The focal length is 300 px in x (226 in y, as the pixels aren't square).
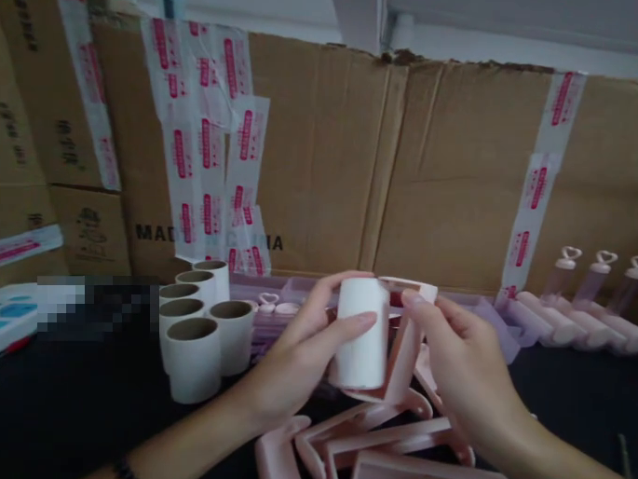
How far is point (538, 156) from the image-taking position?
40.5 cm

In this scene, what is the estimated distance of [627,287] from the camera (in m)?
0.389

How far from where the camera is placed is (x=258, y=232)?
20.39 inches

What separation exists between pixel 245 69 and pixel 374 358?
46.7 cm

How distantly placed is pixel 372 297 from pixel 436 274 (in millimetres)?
316

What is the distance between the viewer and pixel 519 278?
1.588 feet

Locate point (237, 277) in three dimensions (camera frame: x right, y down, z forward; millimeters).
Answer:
(-135, 89, 562)

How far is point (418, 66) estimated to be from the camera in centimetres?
38.6

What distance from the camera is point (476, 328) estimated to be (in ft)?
0.663

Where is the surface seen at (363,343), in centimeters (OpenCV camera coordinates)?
(3.3, 10.2, 21.8)

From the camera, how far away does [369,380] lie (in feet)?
0.689

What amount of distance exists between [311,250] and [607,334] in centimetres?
49.0

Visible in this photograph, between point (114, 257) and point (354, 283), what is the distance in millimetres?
485

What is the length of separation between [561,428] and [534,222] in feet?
1.880

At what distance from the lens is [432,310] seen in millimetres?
202

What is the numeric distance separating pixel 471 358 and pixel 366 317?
0.078 meters

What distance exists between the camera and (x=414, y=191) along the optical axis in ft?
1.497

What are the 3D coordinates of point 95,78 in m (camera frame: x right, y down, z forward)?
(-0.271, -0.265, 0.450)
